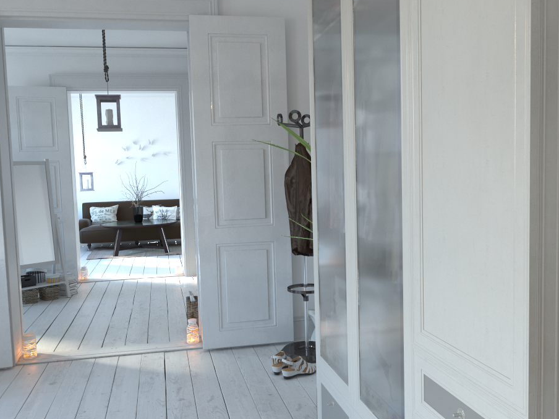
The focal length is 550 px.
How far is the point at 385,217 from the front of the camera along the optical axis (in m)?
3.69

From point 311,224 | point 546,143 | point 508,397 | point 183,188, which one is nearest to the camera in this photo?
point 546,143

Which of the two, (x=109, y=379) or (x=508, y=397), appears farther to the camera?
(x=109, y=379)

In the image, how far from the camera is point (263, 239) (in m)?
3.93

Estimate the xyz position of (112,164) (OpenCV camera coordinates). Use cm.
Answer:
(-321, -86, 1046)

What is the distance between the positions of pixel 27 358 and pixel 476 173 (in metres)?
3.58

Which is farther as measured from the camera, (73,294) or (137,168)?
(137,168)

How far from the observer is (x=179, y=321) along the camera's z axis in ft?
15.6

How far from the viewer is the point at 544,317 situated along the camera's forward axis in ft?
3.33

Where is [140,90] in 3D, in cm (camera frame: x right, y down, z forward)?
(-169, -145, 667)

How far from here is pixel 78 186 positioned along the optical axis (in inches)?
407

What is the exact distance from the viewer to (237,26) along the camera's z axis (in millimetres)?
3805

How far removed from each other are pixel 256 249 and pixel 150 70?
3.69 metres

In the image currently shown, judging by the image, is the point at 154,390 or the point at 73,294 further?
the point at 73,294

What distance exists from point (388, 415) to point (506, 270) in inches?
100

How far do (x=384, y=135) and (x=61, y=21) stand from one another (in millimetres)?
2315

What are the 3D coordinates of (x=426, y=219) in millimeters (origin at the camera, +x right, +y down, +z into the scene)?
(370, 26, 1388)

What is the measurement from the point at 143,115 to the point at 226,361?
7762 millimetres

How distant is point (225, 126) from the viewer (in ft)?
12.6

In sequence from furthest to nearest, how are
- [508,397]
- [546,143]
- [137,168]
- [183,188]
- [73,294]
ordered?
1. [137,168]
2. [183,188]
3. [73,294]
4. [508,397]
5. [546,143]

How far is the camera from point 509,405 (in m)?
1.08

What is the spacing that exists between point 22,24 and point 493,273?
3.65 m

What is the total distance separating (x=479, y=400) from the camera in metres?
1.18
